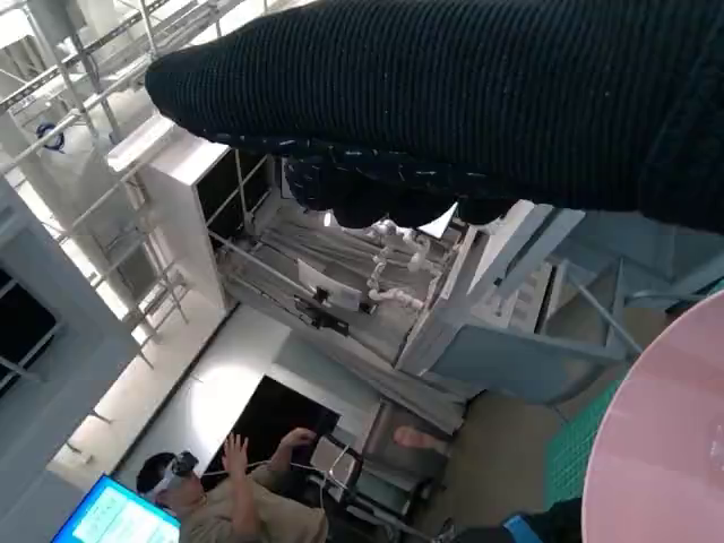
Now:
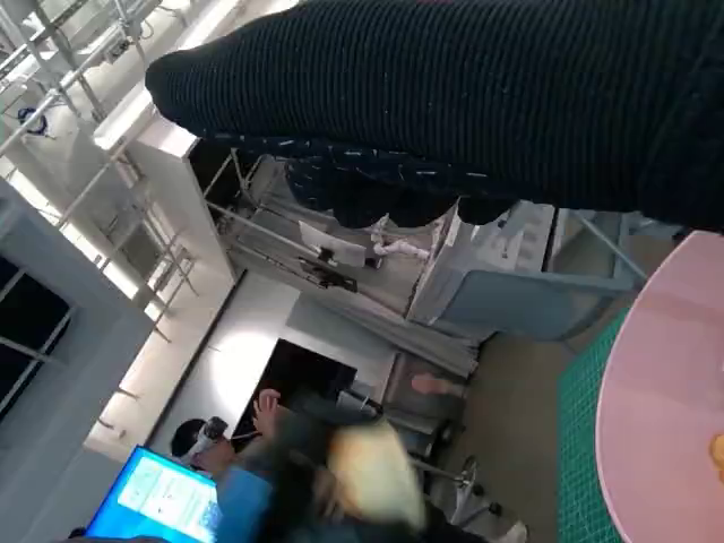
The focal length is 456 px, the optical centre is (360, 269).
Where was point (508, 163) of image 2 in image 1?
on the gripper
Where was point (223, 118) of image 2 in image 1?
on the gripper
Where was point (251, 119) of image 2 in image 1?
on the gripper
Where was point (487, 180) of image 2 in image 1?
on the gripper
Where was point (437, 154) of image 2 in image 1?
on the gripper
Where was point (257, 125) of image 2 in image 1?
on the gripper
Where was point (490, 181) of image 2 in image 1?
on the gripper
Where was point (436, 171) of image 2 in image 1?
on the gripper
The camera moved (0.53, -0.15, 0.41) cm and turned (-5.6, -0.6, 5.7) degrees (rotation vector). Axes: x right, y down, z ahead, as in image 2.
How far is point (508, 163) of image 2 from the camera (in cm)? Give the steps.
Same point in image 1: it moves with the camera, so can't triangulate
Estimated depth: about 7.1 cm
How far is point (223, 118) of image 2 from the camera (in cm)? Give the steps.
Same point in image 1: it moves with the camera, so can't triangulate
Estimated depth: about 8.6 cm
